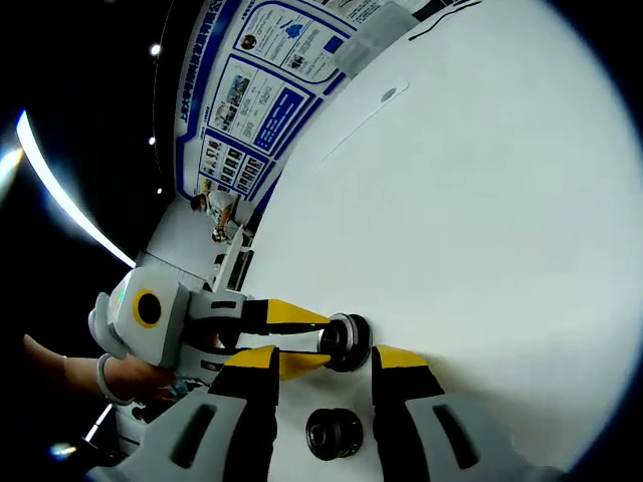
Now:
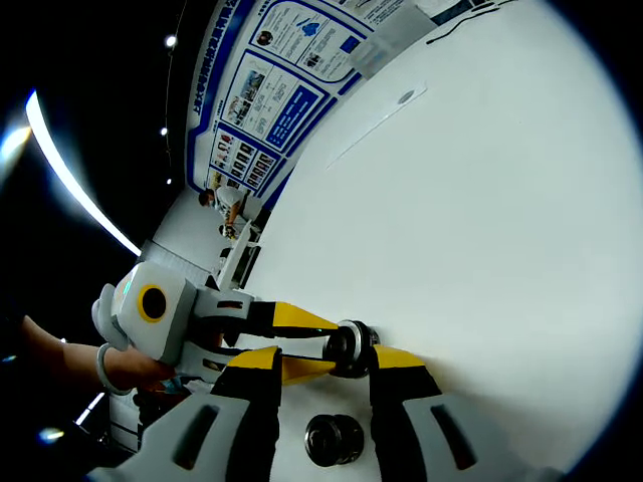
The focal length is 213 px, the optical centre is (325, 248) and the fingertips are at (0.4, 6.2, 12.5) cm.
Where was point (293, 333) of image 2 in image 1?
[287, 329]
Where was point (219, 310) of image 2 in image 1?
[213, 311]
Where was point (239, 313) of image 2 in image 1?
[233, 313]
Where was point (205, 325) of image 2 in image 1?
[200, 327]
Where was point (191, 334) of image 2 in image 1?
[187, 337]
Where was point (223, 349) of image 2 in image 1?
[219, 350]
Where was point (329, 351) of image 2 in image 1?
[323, 345]
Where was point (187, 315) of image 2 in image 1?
[182, 318]
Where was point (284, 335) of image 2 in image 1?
[278, 332]
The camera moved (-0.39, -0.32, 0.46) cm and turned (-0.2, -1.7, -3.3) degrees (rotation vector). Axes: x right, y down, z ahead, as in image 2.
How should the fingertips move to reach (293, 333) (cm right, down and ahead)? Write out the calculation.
Same point in image 1: (287, 329)
Lens distortion: small
With the camera's turn undone = (287, 329) rotated by (0.2, 1.7, 3.3) degrees = (289, 326)
Parallax in y = 326 - 333 = -7 px, too small to triangulate
Depth by eye ≈ 14.0 cm
Right of the camera ≈ -2.2 cm
Down from the camera ≈ 6.0 cm
From the fingertips = (right, down, depth) - fingertips = (-2.2, 6.0, 14.0) - (0.4, 6.2, 12.5) = (-2.6, -0.2, 1.5) cm
Between the fingers? maybe
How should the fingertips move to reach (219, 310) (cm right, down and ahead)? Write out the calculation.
Same point in image 1: (213, 311)
Lens distortion: too large to triangulate
Depth by eye ≈ 14.7 cm
Right of the camera ≈ -8.3 cm
Down from the camera ≈ 4.9 cm
From the fingertips = (right, down, depth) - fingertips = (-8.3, 4.9, 14.7) - (0.4, 6.2, 12.5) = (-8.7, -1.3, 2.2) cm
Between the fingers? no
